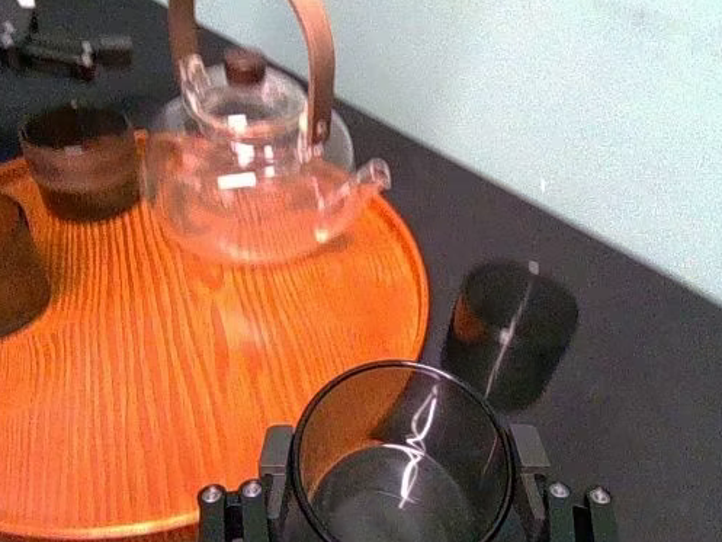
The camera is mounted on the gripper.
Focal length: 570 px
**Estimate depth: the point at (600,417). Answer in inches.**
12.8

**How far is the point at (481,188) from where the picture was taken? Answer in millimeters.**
504

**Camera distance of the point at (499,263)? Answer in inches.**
12.7

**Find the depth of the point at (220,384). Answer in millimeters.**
315

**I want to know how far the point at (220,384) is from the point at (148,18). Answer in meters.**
0.615

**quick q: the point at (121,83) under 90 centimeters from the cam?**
Yes.

